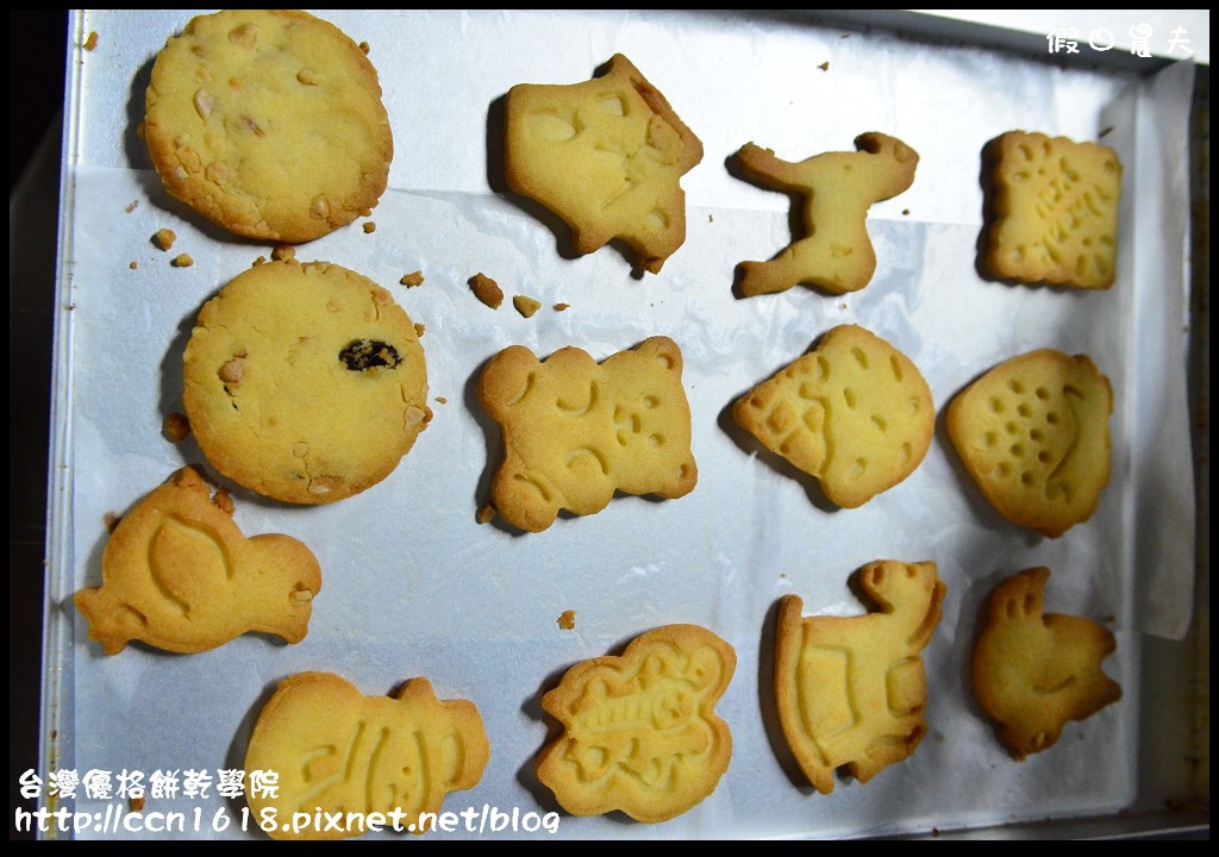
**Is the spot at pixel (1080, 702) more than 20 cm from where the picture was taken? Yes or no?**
yes

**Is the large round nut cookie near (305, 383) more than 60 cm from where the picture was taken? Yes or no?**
no

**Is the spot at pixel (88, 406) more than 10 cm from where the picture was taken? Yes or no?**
yes

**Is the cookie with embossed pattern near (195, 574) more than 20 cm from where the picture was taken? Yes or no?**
yes

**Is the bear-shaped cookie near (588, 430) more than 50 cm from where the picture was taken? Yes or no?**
no

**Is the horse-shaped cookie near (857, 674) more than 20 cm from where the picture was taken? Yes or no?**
yes

